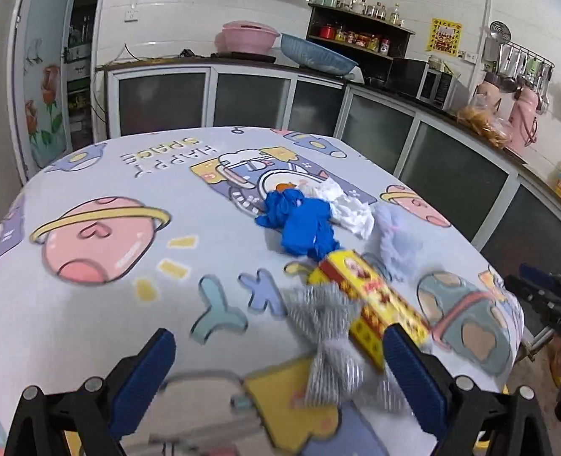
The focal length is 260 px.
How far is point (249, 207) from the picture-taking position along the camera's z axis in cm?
35.9

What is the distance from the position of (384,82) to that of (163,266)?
1835 mm

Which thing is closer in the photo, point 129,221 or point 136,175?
point 129,221

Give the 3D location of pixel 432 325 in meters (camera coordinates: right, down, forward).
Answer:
(0.172, 0.105, 0.241)

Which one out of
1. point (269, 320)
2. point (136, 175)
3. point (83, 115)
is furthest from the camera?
point (83, 115)

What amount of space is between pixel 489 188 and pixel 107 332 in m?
1.328

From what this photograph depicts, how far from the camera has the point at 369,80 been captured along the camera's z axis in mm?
1706

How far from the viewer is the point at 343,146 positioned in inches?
28.22

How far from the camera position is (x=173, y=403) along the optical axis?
5.42 inches

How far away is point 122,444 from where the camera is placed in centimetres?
10.1

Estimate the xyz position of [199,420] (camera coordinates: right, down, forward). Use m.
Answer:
(-0.055, 0.127, 0.133)

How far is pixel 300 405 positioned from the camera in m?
0.157

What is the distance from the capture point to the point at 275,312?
22.7 centimetres

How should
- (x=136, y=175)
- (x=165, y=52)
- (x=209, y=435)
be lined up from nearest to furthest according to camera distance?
(x=209, y=435) → (x=136, y=175) → (x=165, y=52)

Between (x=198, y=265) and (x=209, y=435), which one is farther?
(x=198, y=265)

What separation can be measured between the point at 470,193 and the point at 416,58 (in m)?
1.234

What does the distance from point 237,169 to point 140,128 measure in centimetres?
96.5

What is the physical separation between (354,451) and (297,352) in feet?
0.318

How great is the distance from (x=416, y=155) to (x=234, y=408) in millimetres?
1395

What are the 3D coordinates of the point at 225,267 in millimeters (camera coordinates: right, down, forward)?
(-56, 40, 260)

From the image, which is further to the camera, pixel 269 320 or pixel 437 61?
pixel 437 61

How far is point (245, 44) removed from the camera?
127.2 cm

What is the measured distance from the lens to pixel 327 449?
0.130m
